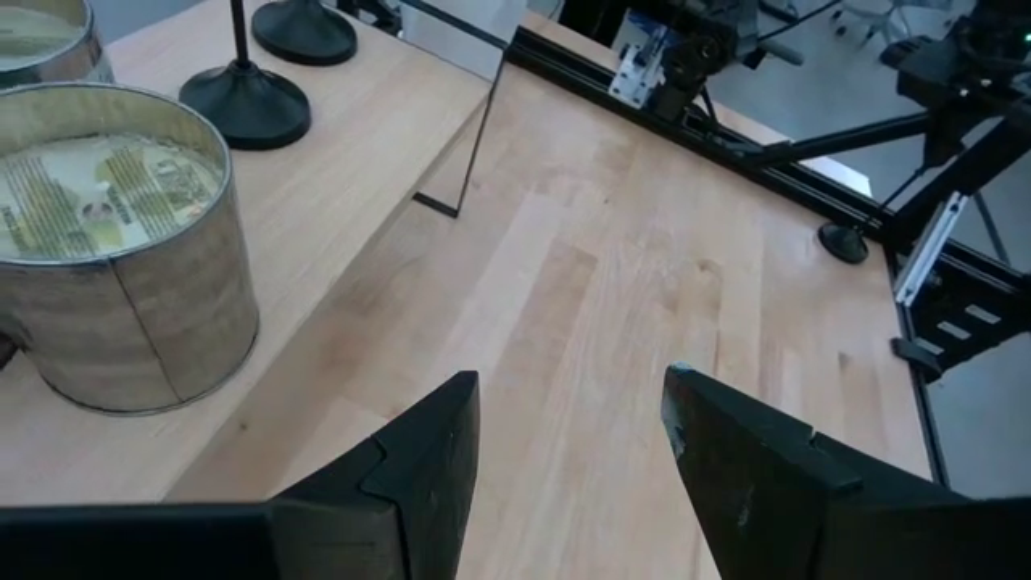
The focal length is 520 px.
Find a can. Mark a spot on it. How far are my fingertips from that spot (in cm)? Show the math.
Where the fingertips would meet: at (567, 387), depth ≈ 11.0 cm
Can: at (131, 305), depth ≈ 14.8 cm
Forward = object depth - fingertip depth = 14.8 - 11.0 = 3.8 cm
Right of the fingertips ≈ -12.1 cm
Down from the fingertips ≈ -1.6 cm
Distance = √(forward² + right² + down²) = √(3.8² + (-12.1)² + (-1.6)²) = 12.8 cm
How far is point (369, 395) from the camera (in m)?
0.380
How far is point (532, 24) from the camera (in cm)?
79.2
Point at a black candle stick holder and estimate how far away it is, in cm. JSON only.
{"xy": [252, 103], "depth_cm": 28.9}
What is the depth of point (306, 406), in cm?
36.1
